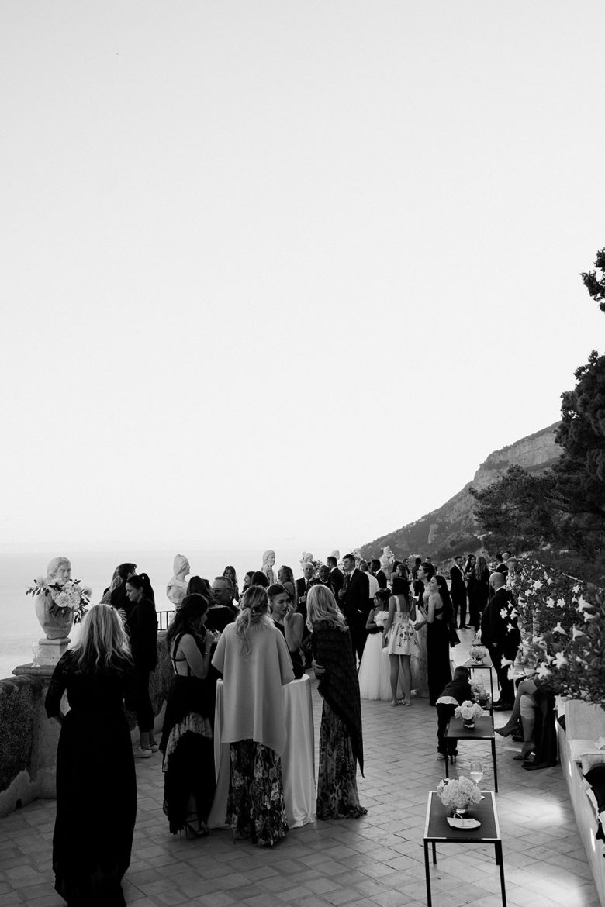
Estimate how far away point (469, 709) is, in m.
7.109
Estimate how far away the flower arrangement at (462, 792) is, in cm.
472.3
